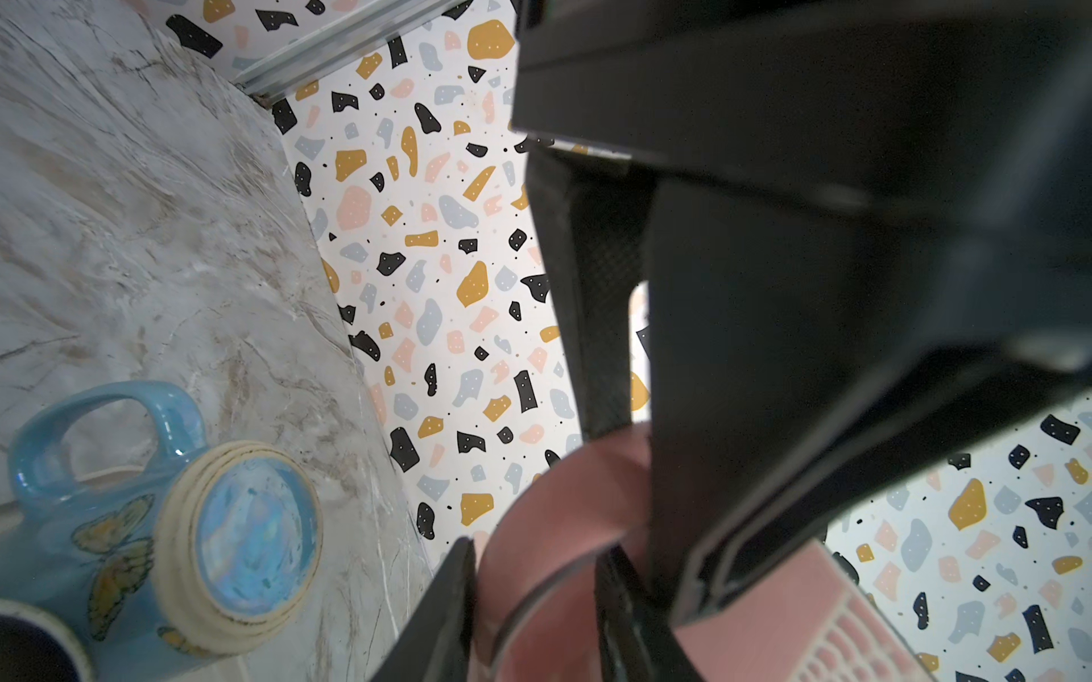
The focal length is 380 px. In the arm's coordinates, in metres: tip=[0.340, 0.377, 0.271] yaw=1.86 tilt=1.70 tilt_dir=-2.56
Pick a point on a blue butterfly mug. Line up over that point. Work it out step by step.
Blue butterfly mug: at (177, 532)
Spot straight below the gripper: below the picture
Gap right in the picture ≈ -0.033 m
Gap up in the picture ≈ 0.048 m
Picture right, in the arm's axes = (cos(yaw), sin(yaw)) = (cos(1.86), sin(1.86)) = (-0.285, 0.958)
Picture up, in the arm's axes = (-sin(yaw), cos(yaw)) = (-0.958, -0.285)
Move = gap right * picture right + gap up * picture up = -0.033 * (-0.285, 0.958) + 0.048 * (-0.958, -0.285) = (-0.037, -0.045) m
New position = tip + move = (0.340, 0.377) + (-0.037, -0.045) = (0.303, 0.332) m
Length of the move = sqrt((-0.037)^2 + (-0.045)^2) = 0.058 m
Lined up to begin with (within 0.02 m)? 0.058 >= 0.02, so no
